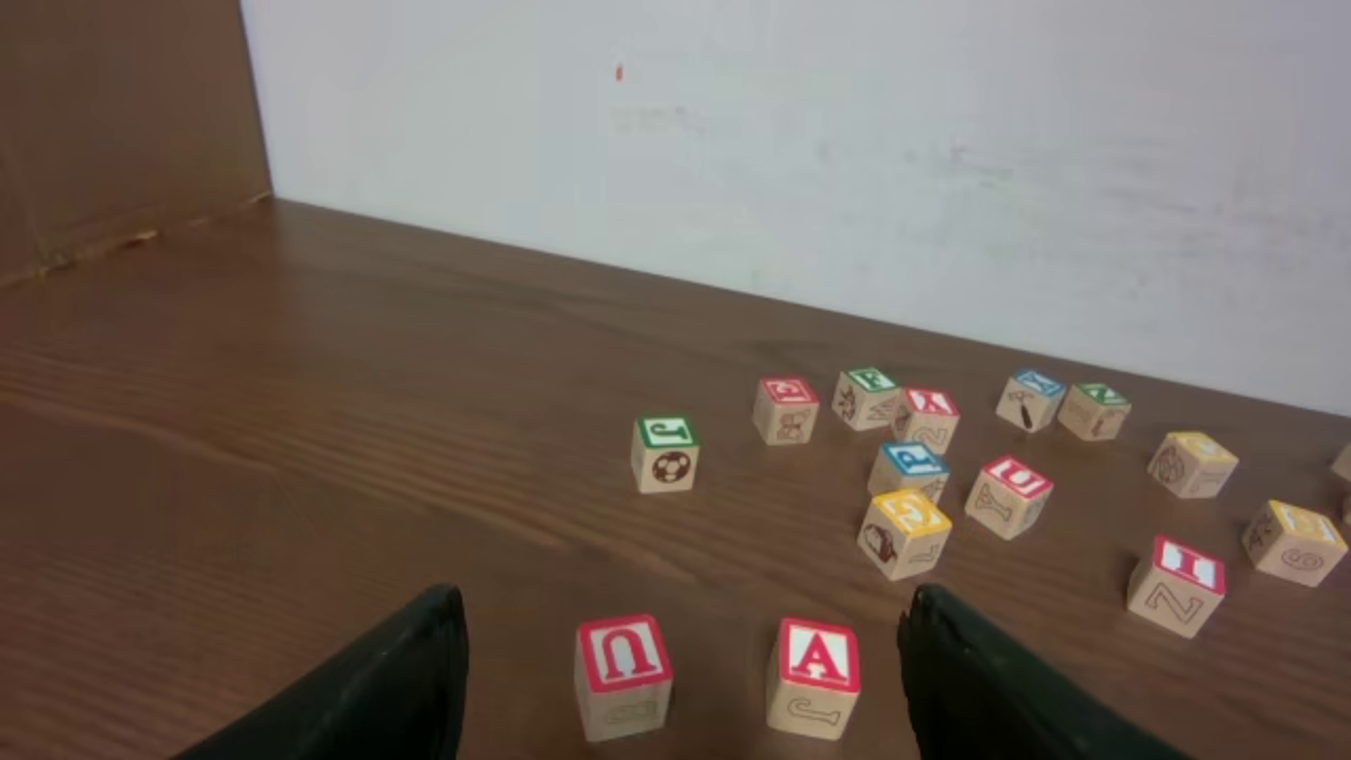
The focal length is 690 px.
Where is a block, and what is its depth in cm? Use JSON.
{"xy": [1174, 590], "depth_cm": 32.6}
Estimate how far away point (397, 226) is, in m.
0.668
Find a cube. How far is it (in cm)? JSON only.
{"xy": [1292, 539], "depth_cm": 36.8}
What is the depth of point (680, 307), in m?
0.589
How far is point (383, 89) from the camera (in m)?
0.625
